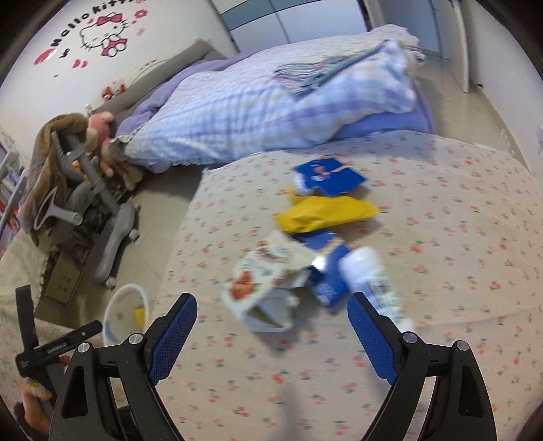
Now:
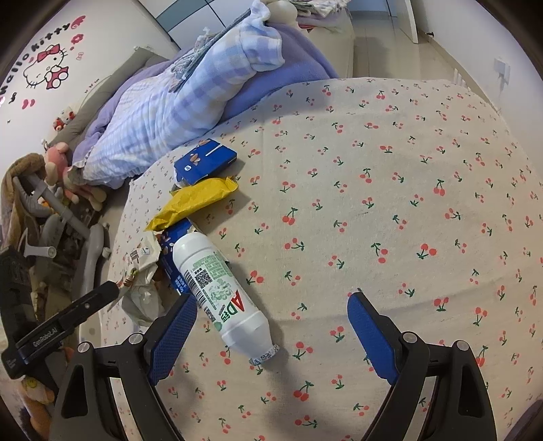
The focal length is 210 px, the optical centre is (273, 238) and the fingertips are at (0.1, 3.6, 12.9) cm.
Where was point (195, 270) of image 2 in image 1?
[374, 280]
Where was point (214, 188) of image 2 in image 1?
[358, 207]
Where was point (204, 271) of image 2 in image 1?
[382, 281]
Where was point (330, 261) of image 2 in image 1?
[445, 285]
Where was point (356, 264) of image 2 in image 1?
[460, 289]
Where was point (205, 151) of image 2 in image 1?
[329, 167]
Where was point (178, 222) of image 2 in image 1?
[317, 230]
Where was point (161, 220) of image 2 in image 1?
[301, 224]
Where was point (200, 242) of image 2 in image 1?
[375, 256]
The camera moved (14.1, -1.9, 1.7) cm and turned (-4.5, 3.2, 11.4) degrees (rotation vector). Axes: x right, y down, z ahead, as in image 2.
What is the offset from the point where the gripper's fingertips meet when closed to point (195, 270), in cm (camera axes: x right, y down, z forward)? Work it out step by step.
Match in image 1: (374, 280)
Lens distortion: too large to triangulate
Depth by eye: about 14.8 cm
Right of the camera: about -5.8 cm
Down from the camera: about 2.4 cm
Offset = (right, down, depth) - fingertips = (-5.8, 2.4, 14.8) - (0.1, 3.6, 12.9) = (-5.9, -1.2, 1.9) cm
Between the fingers? no
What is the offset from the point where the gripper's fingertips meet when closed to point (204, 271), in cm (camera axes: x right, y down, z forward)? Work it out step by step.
Match in image 1: (382, 281)
Lens distortion: too large to triangulate
Depth by eye: about 14.8 cm
Right of the camera: about -5.1 cm
Down from the camera: about 2.4 cm
Offset = (right, down, depth) - fingertips = (-5.1, 2.4, 14.8) - (0.1, 3.6, 12.9) = (-5.2, -1.2, 1.9) cm
Between the fingers? no
